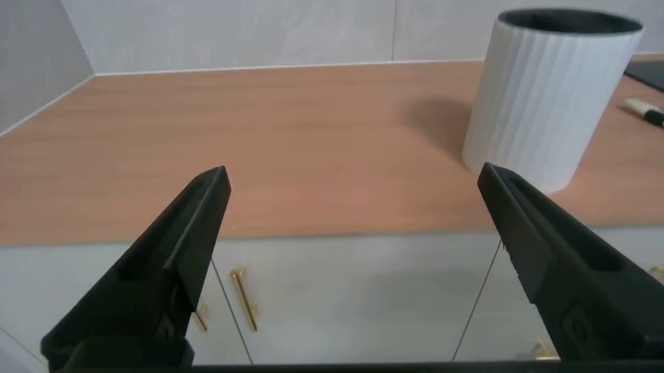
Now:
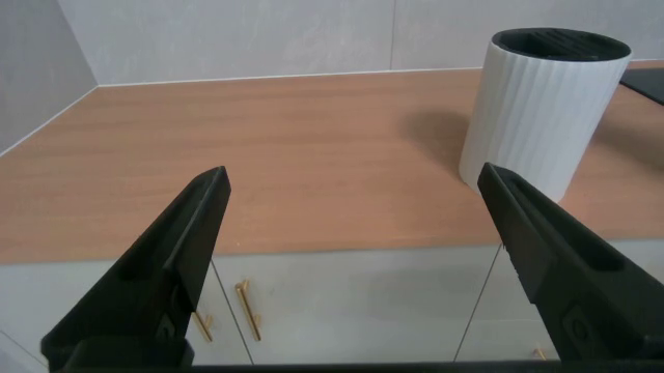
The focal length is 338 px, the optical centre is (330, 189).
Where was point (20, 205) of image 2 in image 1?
[10, 188]
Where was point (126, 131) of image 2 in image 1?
[122, 117]
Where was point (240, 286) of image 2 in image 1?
[236, 273]
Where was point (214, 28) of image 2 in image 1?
[213, 16]
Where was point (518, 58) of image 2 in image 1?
[525, 34]
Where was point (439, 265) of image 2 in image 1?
[441, 252]
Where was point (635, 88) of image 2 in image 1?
[639, 78]
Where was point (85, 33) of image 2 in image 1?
[82, 20]
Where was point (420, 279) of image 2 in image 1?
[422, 267]
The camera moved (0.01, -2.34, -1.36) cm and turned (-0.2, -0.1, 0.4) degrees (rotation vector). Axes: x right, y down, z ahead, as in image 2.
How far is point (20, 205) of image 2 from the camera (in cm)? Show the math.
Match in image 1: (10, 188)
Lens distortion: too large to triangulate
Depth by eye ≈ 50.1 cm
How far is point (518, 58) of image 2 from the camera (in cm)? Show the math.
Match in image 1: (525, 34)
Lens distortion: small
Without the rotation = (525, 34) rotated by (0.2, 0.1, -0.4) degrees = (525, 31)
Shift in y = 31 - 58 = -27 px
Pixels from centre = 31 - 189 = -158 px
Depth = (focal length * move down - pixels from centre * move ahead) / shift = (338 * (-2.34) - (-158) * (-1.36)) / (-27) = (-790.92 - 214.88) / (-27) = -1005.8 / (-27) = 37.3 cm
